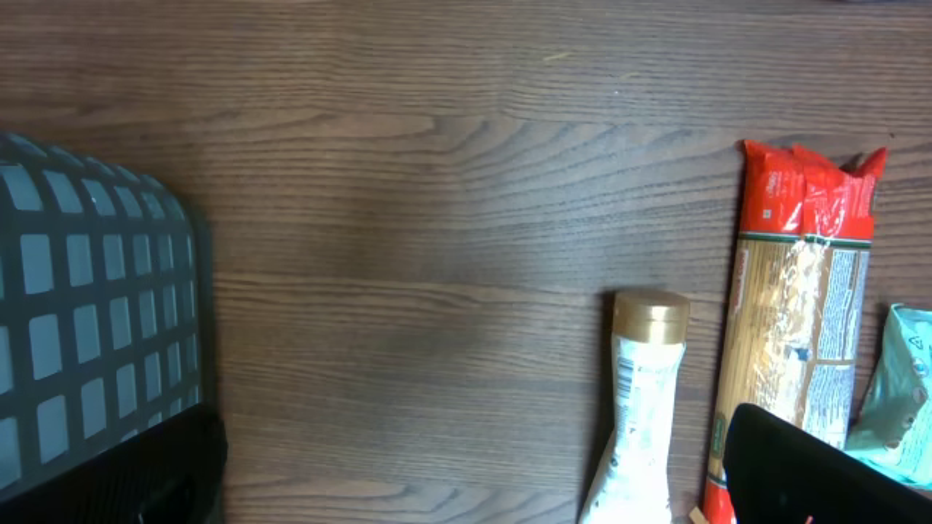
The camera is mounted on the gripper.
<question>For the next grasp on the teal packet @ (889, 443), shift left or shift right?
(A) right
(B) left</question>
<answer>A</answer>
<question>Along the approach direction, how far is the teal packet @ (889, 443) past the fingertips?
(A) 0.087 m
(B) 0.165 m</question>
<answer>B</answer>
